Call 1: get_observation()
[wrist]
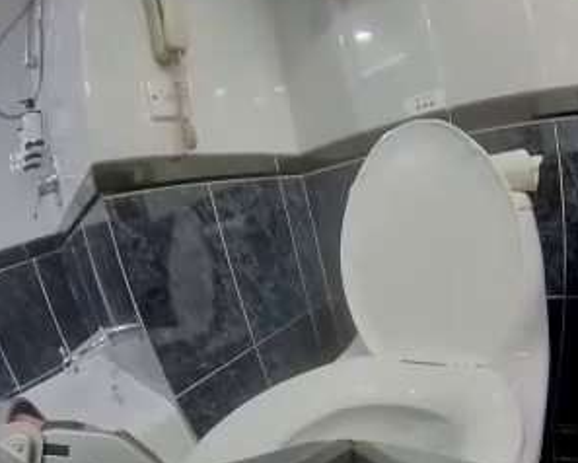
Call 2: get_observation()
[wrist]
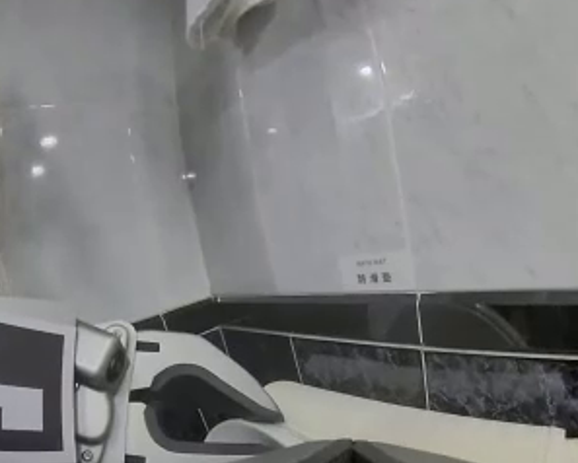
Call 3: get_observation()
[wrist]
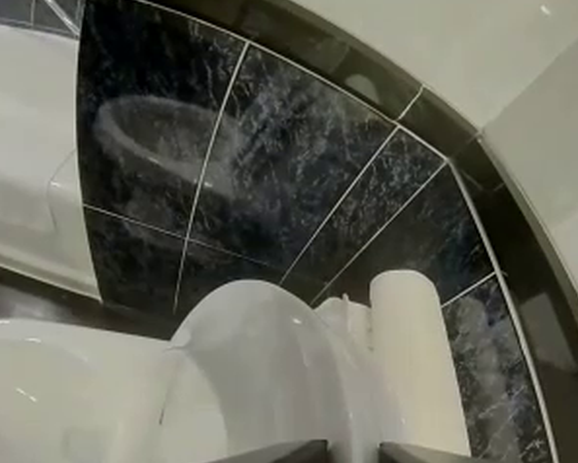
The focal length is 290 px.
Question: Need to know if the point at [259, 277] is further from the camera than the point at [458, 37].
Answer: Yes

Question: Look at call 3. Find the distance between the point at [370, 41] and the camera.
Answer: 33.6 centimeters

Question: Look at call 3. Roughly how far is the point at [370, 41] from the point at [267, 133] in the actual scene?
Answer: 18.7 centimeters

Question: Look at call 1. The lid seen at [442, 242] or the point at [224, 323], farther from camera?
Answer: The point at [224, 323]

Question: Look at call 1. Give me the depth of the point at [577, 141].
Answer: 43.4 centimeters

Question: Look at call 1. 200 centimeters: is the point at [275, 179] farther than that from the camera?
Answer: No

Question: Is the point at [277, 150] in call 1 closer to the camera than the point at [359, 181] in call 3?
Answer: No

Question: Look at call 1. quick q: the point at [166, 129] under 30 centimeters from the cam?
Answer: No

